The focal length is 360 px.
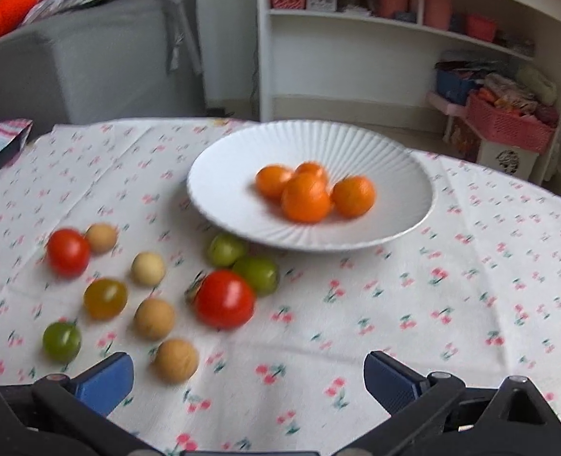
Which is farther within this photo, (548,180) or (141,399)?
(548,180)

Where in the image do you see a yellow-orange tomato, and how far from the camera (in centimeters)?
[106, 298], 21.0 centimeters

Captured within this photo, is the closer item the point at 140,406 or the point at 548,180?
the point at 140,406

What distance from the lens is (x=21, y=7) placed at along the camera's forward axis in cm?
57.9

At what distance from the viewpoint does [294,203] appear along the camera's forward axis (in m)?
0.281

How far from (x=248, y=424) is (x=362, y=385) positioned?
0.227 ft

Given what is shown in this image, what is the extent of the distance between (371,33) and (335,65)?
0.623ft

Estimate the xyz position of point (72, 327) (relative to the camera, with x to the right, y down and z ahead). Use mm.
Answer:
(-133, 61, 194)

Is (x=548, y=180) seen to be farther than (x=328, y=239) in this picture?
Yes

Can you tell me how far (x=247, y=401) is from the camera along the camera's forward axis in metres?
0.182

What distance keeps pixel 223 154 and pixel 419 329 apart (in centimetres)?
23.4

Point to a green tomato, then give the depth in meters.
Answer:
(62,341), 0.184 meters

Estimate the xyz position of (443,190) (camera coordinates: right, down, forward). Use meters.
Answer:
(0.177, -0.045, 0.358)

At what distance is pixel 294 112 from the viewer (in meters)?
1.355

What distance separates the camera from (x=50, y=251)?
0.767ft

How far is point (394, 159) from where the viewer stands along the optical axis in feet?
1.098

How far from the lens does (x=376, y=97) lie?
1312 mm

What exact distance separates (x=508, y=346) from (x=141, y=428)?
24.3 cm

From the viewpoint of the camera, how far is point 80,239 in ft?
0.802

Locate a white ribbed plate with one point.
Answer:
(223, 185)
